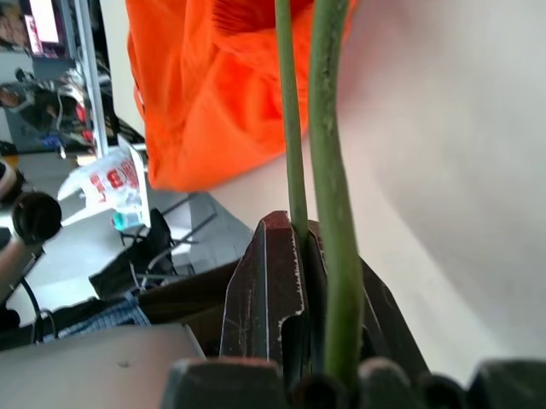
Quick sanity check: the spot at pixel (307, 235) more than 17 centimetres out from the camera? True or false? false
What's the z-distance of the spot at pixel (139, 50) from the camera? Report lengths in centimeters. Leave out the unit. 27.4
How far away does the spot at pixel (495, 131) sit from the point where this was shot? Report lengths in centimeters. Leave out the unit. 9.7
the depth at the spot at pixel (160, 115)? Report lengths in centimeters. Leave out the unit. 29.3
